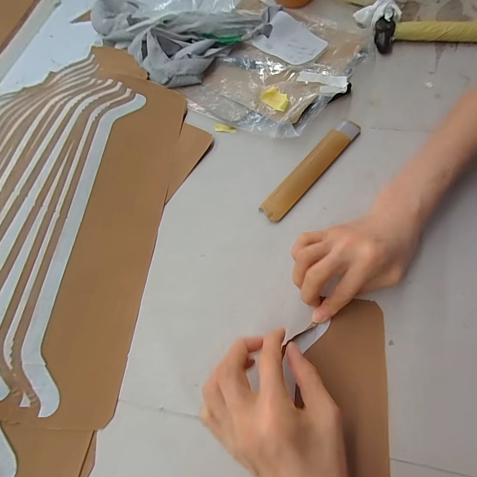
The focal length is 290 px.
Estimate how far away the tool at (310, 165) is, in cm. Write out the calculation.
Edge pixels: (353, 122), (266, 216)
Actual size parallel to the image plane ≈ 15.8 cm
Size in pixels = √((353 - 266)² + (216 - 122)²) = 128 px
Distance = focal length · actual size / size in pixels = 290 · 15.8 / 128 = 35.8 cm
